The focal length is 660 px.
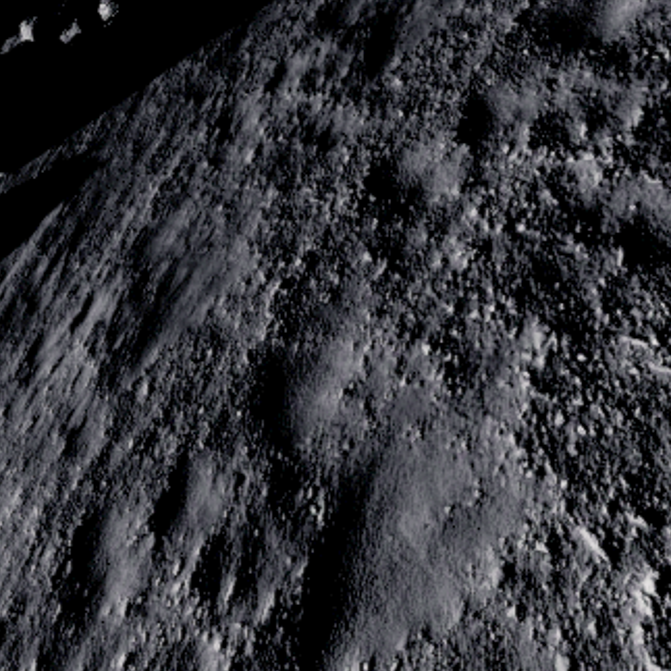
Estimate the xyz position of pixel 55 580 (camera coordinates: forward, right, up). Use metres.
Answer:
(6.20, -2.35, -1.99)

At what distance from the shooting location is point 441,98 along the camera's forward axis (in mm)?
6196

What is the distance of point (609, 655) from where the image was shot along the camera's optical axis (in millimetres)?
3047

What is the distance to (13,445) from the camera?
825 centimetres

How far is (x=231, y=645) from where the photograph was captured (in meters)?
4.55

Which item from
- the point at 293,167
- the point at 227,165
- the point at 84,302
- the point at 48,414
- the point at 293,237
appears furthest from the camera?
the point at 84,302

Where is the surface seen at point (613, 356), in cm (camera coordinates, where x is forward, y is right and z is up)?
(372, 158, -9)

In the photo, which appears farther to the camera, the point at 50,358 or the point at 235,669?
the point at 50,358

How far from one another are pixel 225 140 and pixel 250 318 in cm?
372

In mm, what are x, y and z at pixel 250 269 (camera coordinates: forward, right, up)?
(6856, -858, 735)

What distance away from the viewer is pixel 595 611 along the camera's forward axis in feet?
10.4

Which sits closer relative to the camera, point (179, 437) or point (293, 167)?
point (179, 437)

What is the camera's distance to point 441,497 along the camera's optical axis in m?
4.03

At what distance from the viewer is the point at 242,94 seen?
372 inches

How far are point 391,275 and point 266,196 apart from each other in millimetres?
2600

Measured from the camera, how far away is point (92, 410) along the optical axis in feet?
24.1

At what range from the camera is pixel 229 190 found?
811 cm

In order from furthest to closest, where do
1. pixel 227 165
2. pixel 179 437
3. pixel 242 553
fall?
pixel 227 165 > pixel 179 437 > pixel 242 553

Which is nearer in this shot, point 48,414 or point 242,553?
point 242,553

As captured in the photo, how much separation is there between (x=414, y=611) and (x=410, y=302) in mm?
2176

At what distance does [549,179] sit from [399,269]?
139 cm

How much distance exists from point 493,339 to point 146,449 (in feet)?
11.5

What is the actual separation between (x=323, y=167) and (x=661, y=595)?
5.18m
